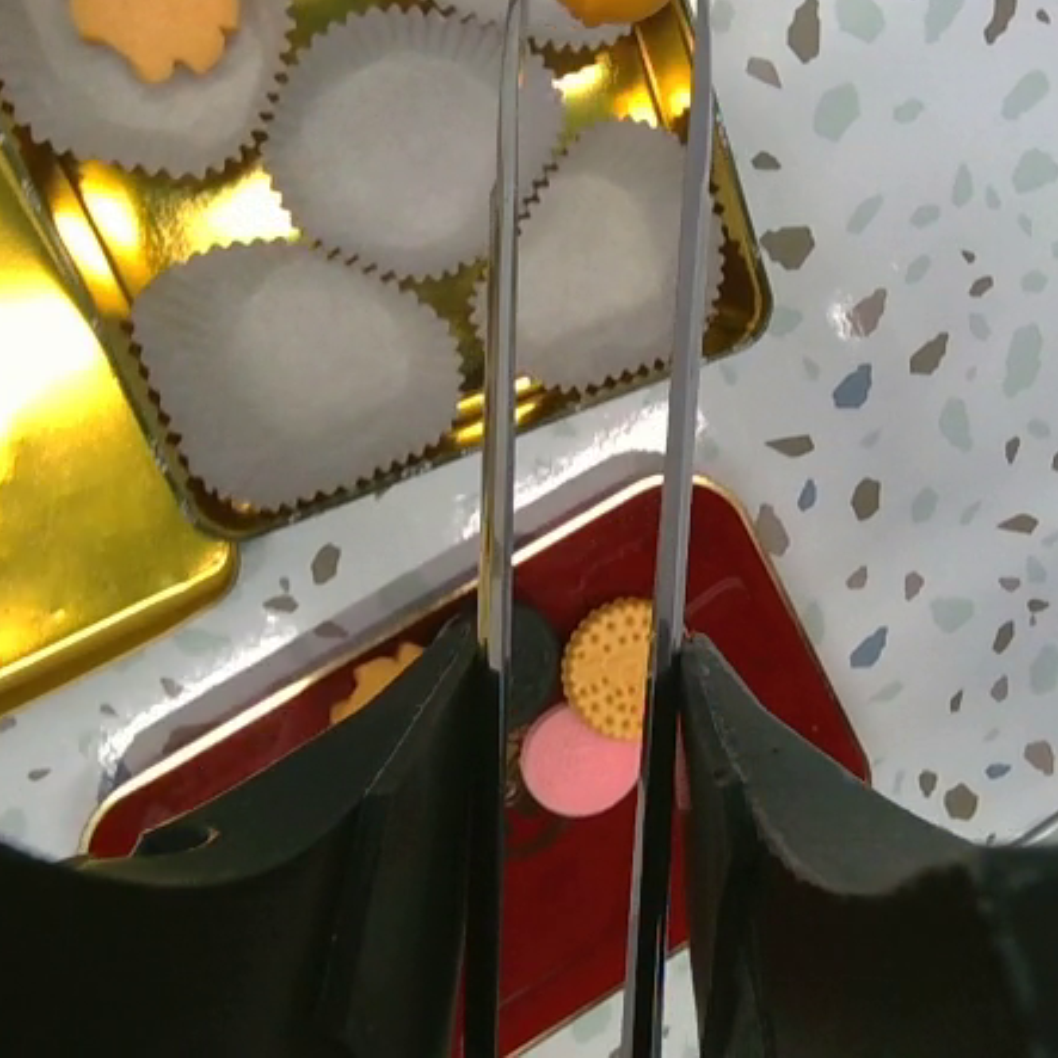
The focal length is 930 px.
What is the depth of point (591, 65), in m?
0.268
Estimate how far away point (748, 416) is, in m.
0.329
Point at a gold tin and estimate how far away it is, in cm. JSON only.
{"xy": [127, 223], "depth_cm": 24.2}
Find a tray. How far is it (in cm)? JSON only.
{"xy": [569, 865], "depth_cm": 34.8}
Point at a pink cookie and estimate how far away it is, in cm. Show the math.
Position in the image: (579, 772)
Edges: (551, 812), (596, 731)
Span in pixels = √((596 − 551)² + (812 − 731)²) = 93 px
True span ≈ 3.4 cm
Depth = focal length × true span / span in pixels = 930 × 3.4 / 93 = 34.0 cm
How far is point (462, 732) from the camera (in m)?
0.102
